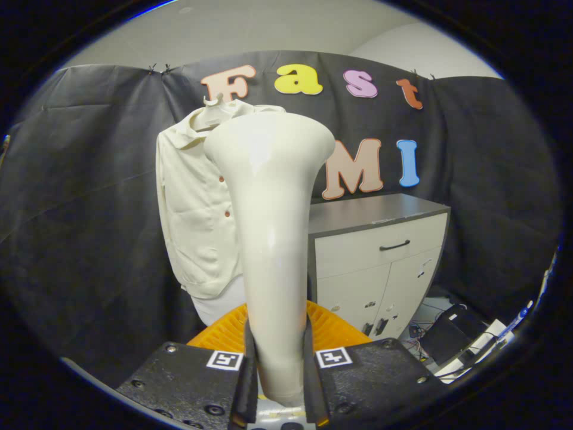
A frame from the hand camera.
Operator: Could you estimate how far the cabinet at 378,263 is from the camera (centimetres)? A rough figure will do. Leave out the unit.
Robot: 52
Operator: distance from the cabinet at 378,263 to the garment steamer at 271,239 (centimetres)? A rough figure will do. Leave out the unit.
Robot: 53
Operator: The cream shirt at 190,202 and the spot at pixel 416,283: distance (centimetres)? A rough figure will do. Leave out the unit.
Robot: 83
